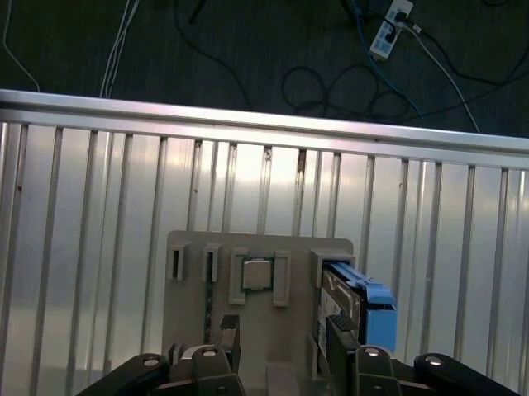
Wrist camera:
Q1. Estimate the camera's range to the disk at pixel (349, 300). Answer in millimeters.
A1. About 242mm.

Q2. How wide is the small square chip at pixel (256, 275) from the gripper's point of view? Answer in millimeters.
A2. Best guess: 30mm.

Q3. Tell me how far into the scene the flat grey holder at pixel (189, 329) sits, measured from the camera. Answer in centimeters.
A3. Maybe 36.0cm.

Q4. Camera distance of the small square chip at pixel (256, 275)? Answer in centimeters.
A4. 35.4cm from the camera.

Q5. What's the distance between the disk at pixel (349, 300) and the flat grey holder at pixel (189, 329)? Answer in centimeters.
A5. Estimated: 19.9cm.

